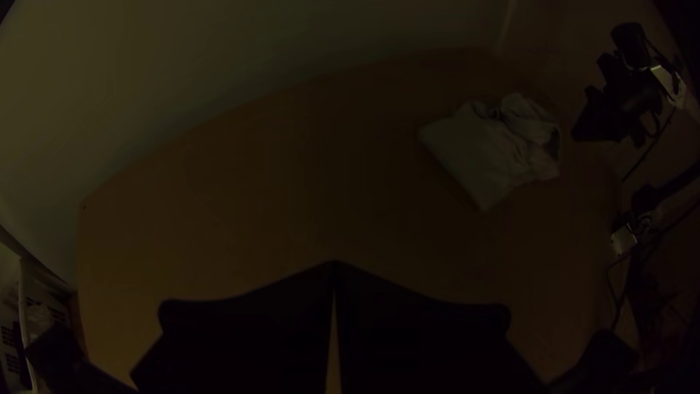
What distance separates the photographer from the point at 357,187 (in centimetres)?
35.8

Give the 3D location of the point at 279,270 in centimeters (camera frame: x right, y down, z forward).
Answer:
(-6.5, 8.4, 28.9)

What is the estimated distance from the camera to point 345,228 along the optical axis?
320 millimetres

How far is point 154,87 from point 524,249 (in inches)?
26.02

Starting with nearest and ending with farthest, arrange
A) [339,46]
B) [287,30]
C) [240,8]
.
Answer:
[240,8], [287,30], [339,46]

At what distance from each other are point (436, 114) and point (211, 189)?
17.36 inches

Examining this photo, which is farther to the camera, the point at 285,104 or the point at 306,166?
the point at 285,104

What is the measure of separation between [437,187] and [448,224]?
0.206ft

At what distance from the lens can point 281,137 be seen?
0.416 m

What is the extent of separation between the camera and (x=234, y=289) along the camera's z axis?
275 millimetres

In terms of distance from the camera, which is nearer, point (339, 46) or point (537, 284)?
point (537, 284)

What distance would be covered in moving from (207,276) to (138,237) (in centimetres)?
15.8

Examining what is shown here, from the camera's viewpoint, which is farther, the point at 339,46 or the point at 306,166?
the point at 339,46

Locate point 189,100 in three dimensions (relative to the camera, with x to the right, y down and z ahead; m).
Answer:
(-0.274, -0.190, 0.397)

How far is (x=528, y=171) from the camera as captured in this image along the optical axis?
0.380 meters

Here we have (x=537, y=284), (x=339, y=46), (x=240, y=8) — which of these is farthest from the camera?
(x=339, y=46)

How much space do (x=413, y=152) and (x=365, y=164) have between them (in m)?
0.087

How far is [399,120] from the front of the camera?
446mm

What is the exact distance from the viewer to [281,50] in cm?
43.1

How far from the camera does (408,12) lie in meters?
0.496

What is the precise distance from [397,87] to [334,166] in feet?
0.943

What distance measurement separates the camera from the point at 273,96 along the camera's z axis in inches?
19.48

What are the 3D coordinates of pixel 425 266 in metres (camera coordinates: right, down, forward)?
(0.112, 0.082, 0.288)
